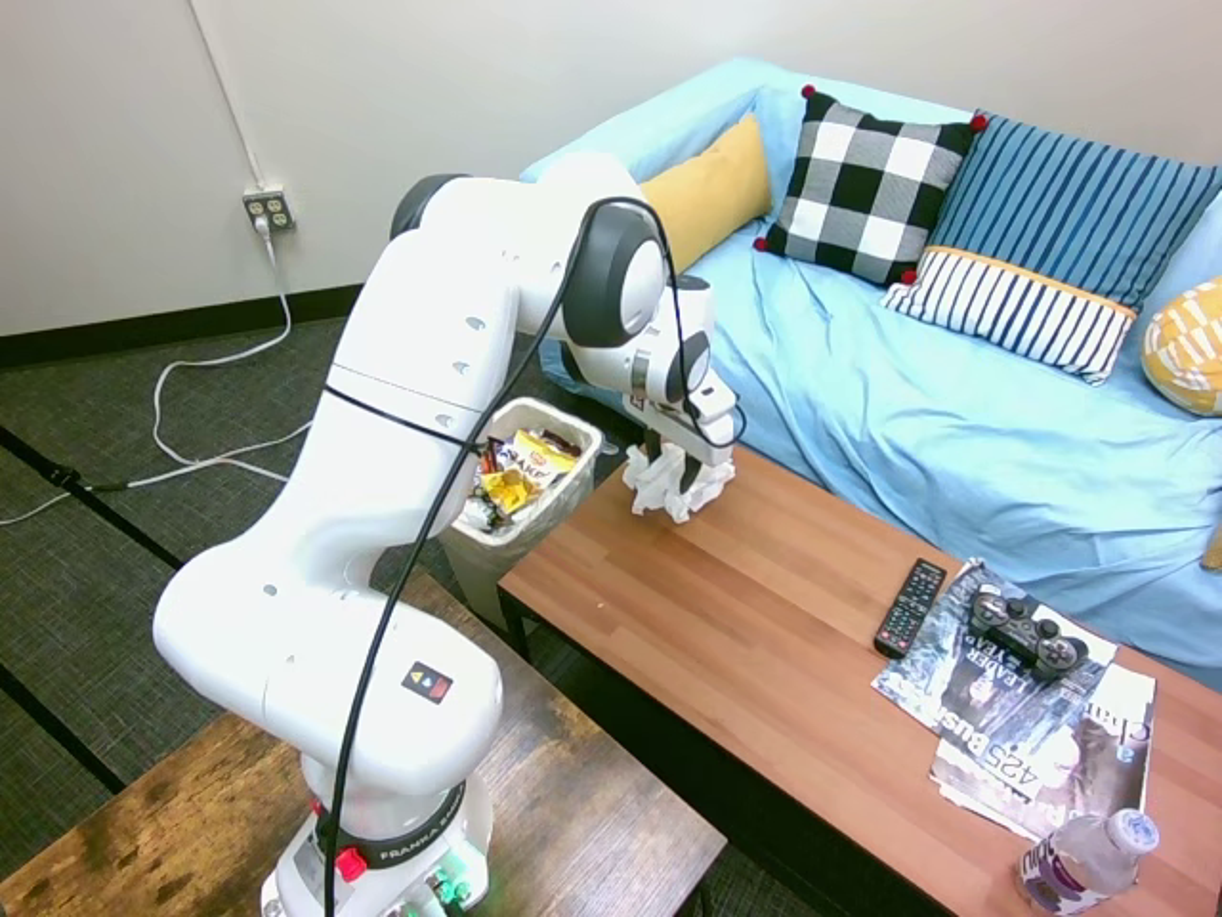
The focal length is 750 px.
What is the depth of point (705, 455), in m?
1.061
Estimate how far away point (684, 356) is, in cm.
90.6
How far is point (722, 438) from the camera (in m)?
1.040
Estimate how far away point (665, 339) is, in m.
0.912
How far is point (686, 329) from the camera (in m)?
0.926
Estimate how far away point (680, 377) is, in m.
0.910
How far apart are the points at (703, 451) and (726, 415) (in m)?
0.062
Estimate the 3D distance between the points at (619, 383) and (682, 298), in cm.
13.2
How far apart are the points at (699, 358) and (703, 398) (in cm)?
10.7
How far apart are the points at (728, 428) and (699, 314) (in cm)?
17.6
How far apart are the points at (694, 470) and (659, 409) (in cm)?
10.7
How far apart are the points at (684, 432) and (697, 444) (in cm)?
2.8
